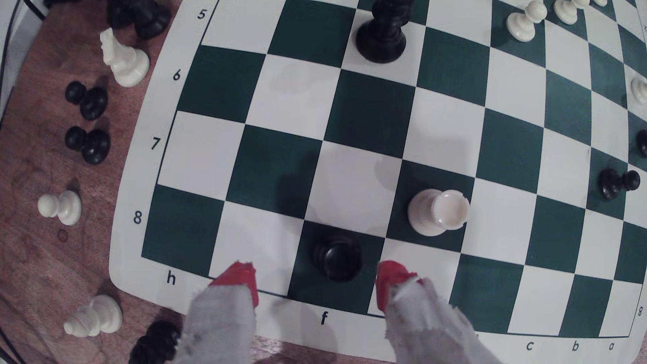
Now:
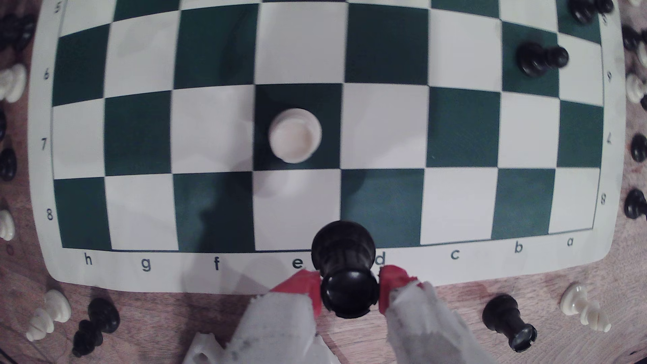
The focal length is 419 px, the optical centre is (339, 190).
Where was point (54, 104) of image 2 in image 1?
[179, 108]
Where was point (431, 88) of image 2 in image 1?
[538, 197]
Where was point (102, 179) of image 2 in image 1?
[221, 203]
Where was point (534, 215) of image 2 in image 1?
[591, 320]
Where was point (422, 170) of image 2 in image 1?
[521, 266]
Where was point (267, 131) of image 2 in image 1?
[403, 204]
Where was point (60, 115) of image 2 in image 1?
[183, 121]
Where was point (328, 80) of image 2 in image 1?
[463, 172]
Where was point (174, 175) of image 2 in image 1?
[303, 221]
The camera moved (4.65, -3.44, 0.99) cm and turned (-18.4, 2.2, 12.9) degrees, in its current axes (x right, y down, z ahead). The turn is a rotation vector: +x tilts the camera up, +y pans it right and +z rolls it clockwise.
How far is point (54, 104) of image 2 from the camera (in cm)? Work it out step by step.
In image 1: (179, 108)
Lens distortion: too large to triangulate
Depth ≈ 15.7 cm
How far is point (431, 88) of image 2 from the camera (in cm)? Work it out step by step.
In image 1: (538, 197)
Lens distortion: too large to triangulate
Depth ≈ 17.3 cm
